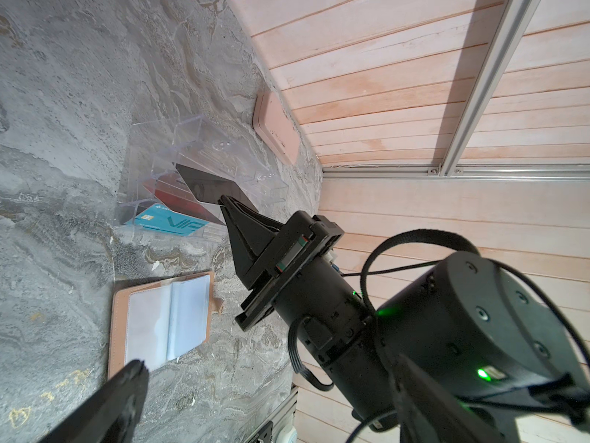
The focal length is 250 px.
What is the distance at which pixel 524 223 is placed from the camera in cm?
75.6

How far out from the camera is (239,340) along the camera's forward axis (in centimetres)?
46.6

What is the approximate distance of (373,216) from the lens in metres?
0.88

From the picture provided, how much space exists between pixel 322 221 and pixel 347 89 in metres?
0.49

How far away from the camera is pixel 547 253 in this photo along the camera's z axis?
730 mm

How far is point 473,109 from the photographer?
53.7 cm

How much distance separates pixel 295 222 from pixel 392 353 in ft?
0.29

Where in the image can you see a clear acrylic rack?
(212,141)

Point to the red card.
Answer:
(181,203)

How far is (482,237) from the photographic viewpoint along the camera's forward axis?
77.9 cm

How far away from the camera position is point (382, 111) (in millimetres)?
629

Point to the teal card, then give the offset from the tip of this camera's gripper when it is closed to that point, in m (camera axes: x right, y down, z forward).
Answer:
[170, 222], offset (-0.132, -0.051, 0.174)

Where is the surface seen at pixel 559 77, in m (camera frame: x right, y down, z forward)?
(0.461, -0.237, 0.498)

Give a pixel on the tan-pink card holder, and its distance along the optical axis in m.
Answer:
(162, 318), 0.282 m

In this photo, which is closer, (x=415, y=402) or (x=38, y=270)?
(x=415, y=402)

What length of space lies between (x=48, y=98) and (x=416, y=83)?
23.46 inches

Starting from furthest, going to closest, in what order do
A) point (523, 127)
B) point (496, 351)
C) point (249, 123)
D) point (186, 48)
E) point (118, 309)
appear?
1. point (523, 127)
2. point (249, 123)
3. point (186, 48)
4. point (118, 309)
5. point (496, 351)

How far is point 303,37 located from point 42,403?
22.58 inches

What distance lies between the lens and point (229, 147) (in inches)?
15.39

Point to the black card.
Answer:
[203, 183]

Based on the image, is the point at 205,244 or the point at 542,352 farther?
the point at 205,244

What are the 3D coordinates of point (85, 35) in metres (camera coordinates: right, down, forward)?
(-0.182, -0.151, 0.198)
